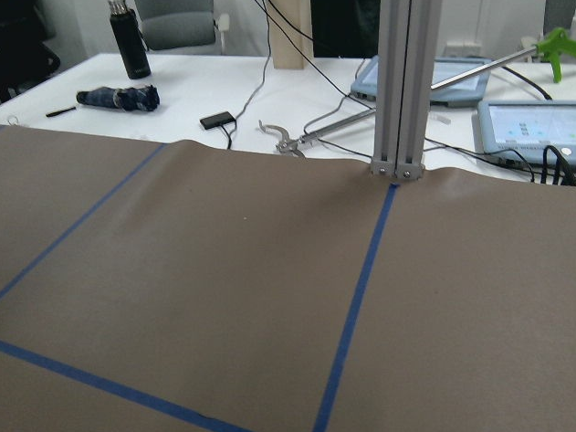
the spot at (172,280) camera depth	44.0 cm.
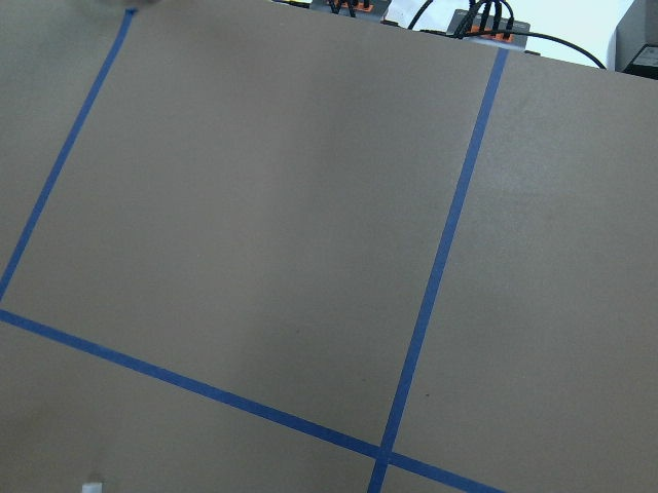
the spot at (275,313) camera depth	43.1 cm.
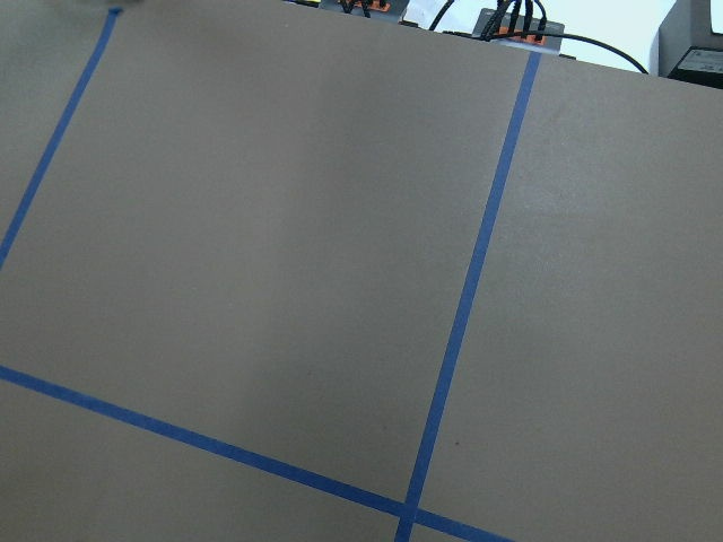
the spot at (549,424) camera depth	38.8 cm.
